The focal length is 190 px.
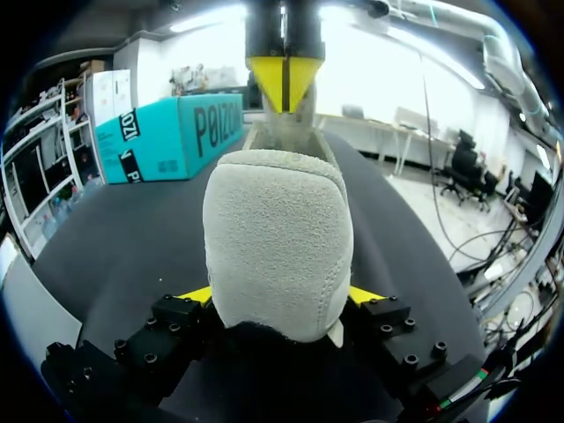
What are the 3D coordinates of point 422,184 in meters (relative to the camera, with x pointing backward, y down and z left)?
(-2.331, -0.506, -2.242)

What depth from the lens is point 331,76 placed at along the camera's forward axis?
7.303 ft

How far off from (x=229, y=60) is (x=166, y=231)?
3232 mm

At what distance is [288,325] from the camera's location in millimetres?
61

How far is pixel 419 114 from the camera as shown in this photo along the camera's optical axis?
232.8 cm

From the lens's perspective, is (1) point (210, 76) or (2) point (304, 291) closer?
(2) point (304, 291)

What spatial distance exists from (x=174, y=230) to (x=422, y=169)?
411.0 centimetres

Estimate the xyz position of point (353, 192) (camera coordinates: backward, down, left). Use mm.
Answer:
(-293, -39, -119)

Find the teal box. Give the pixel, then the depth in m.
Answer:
[167, 137], 0.260 m

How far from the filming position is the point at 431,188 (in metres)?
2.260

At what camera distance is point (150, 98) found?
218.8 centimetres

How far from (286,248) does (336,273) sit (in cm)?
2.0

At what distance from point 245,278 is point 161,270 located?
0.470 feet

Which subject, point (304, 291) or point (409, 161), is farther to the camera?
point (409, 161)

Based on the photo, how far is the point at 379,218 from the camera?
23.5 cm

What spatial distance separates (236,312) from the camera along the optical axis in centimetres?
6.3

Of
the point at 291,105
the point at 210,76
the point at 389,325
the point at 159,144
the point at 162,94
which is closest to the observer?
the point at 389,325

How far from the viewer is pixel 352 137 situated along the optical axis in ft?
9.079
